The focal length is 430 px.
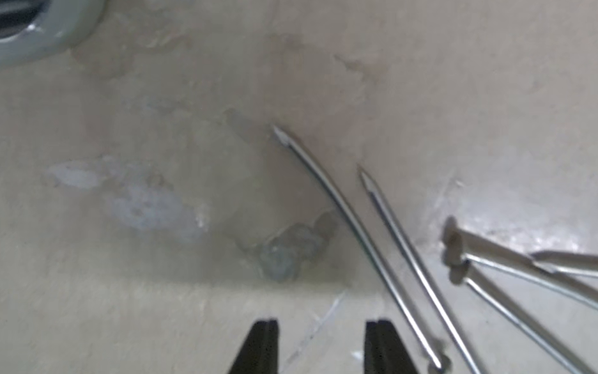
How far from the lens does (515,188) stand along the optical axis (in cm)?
10.0

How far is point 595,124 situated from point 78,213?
0.124m

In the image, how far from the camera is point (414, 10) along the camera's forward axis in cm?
8.6

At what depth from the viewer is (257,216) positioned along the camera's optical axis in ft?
0.356

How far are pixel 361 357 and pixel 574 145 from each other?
0.073m

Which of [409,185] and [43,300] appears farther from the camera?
[43,300]

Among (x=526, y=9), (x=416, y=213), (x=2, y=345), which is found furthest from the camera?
(x=2, y=345)

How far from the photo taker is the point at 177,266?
0.116 m

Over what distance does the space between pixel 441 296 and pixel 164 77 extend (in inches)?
3.30

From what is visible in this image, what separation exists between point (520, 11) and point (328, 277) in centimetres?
7.4

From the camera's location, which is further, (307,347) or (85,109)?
(307,347)

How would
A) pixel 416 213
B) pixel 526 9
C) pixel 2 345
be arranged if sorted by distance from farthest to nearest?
pixel 2 345 > pixel 416 213 > pixel 526 9

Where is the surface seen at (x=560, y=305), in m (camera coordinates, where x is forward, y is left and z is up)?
(0.111, -0.067, -0.027)

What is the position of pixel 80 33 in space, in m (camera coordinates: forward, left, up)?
(0.092, 0.047, 0.031)

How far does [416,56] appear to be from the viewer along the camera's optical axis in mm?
90

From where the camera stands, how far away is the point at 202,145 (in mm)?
102

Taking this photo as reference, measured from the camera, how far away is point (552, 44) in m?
0.086

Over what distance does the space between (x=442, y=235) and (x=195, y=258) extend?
0.201 feet

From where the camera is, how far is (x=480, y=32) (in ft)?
0.284

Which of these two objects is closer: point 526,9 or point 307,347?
point 526,9

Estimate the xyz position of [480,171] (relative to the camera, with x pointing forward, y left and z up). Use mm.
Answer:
(99, -43, 4)

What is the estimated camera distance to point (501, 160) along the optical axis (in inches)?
3.84

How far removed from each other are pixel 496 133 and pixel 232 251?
0.225 ft
